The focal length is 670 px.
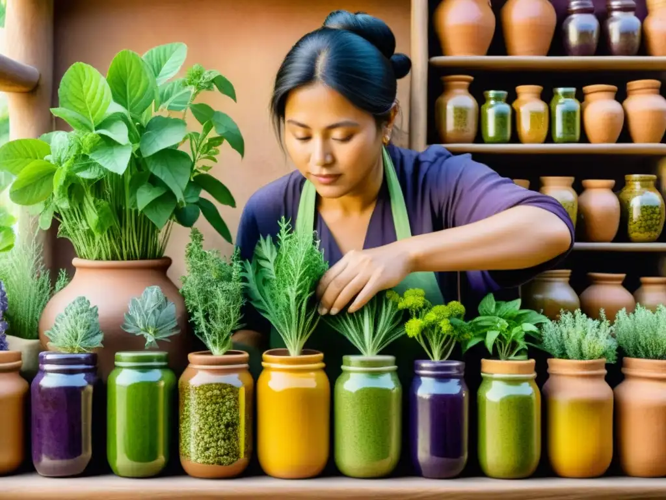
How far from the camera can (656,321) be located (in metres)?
1.10

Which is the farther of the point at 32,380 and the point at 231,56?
the point at 231,56

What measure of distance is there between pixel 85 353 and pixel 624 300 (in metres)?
1.79

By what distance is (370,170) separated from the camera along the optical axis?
4.54ft

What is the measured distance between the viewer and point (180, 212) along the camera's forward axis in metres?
1.28

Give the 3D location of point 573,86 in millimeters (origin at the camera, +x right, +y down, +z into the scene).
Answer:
(889, -601, 2473)

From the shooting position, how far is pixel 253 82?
7.10ft

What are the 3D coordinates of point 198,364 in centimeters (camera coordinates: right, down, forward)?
(-20, 17, 100)

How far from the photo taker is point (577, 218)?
234 cm

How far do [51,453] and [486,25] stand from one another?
1887 mm

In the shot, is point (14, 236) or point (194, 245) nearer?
point (194, 245)

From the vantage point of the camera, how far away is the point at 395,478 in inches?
39.5

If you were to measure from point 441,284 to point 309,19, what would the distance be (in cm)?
104

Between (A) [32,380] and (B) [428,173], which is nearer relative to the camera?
(A) [32,380]

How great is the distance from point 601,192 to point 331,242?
122cm

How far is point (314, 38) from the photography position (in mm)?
1369

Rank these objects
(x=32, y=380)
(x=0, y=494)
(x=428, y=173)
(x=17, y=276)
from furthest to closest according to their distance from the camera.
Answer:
(x=428, y=173) → (x=17, y=276) → (x=32, y=380) → (x=0, y=494)

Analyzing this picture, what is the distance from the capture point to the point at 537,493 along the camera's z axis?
958 mm

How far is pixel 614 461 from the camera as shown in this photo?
1.07 meters

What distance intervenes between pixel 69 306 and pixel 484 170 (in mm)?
905

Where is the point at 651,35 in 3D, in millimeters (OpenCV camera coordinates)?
(1086, -731, 2285)

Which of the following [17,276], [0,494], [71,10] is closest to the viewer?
[0,494]

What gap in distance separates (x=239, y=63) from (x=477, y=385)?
142 centimetres
